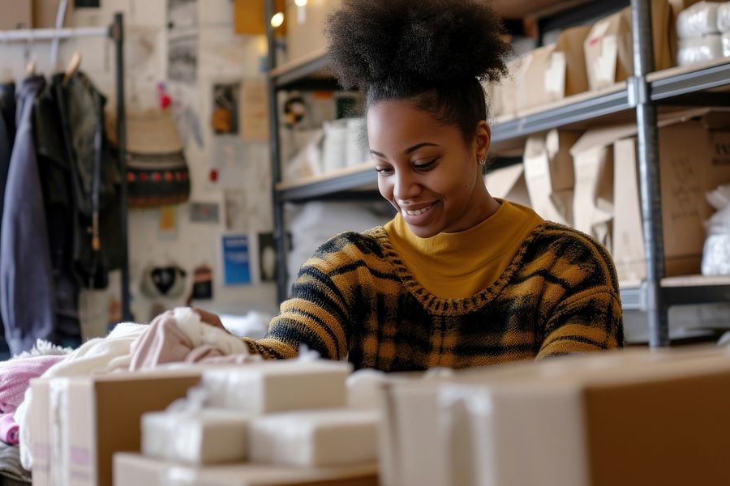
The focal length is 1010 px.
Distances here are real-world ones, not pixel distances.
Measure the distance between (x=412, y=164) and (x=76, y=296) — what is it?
8.53 ft

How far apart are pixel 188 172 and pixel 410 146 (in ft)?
9.08

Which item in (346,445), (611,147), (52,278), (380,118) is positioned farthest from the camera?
(52,278)

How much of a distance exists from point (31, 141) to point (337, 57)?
2.18 meters

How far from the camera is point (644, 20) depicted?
230 centimetres

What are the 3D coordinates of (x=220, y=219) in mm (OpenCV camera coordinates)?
(-609, -97, 4251)

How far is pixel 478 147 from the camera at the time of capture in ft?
5.21

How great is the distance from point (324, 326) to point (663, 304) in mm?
1128

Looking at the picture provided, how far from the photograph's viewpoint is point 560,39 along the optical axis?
8.65 feet

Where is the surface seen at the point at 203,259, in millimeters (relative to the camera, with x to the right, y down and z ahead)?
(-671, 69, 4213)

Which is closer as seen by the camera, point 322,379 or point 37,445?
point 322,379

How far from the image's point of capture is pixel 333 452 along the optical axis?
655 mm

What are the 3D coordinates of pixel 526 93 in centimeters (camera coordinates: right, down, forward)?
(43, -40, 270)

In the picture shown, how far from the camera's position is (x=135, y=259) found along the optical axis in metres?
4.10

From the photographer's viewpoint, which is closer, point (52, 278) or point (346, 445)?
point (346, 445)

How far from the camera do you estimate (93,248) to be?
373cm

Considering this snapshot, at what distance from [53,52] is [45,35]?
0.32 feet

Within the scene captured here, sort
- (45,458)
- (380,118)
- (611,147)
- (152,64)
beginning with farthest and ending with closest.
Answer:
1. (152,64)
2. (611,147)
3. (380,118)
4. (45,458)

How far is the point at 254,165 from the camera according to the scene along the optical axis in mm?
4312

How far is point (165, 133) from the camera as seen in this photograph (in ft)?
13.4

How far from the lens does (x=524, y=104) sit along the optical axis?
107 inches

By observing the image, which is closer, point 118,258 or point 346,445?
point 346,445

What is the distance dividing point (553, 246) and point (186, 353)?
0.69m
